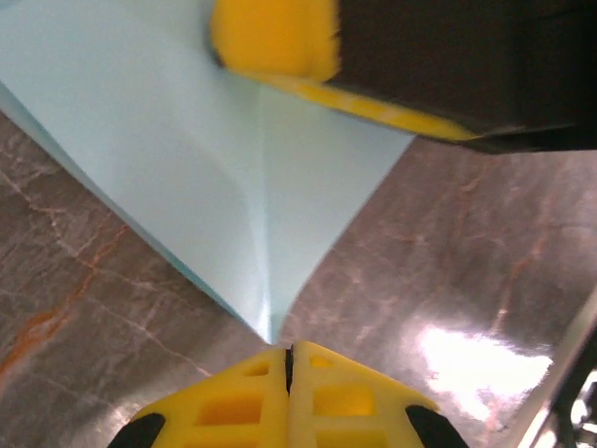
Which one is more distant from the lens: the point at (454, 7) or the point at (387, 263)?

the point at (387, 263)

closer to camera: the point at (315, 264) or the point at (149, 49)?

the point at (149, 49)

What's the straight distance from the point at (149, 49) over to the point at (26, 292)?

6.0 centimeters

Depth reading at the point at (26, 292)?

7.9 centimeters

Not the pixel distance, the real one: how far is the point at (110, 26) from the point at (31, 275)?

5.6 centimeters

